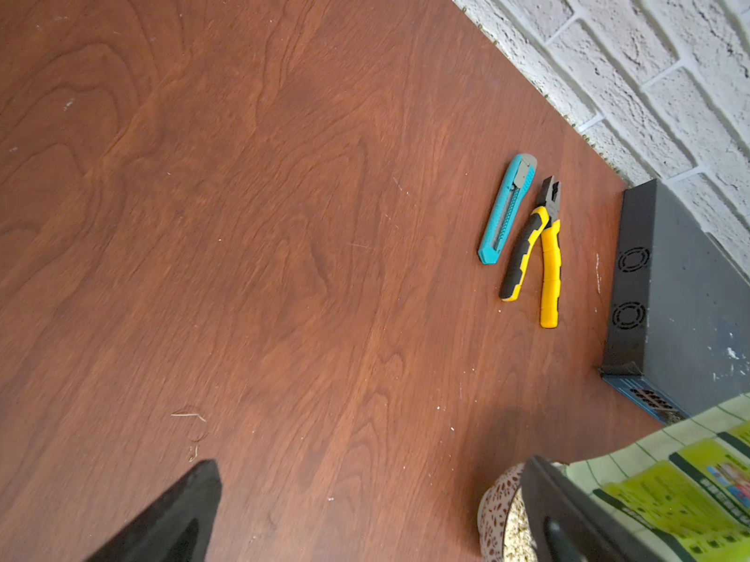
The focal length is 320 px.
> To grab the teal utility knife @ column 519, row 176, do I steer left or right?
right
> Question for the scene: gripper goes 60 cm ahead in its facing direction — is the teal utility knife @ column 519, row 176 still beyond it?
no
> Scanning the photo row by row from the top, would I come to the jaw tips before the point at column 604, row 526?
yes
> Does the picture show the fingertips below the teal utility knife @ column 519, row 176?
yes
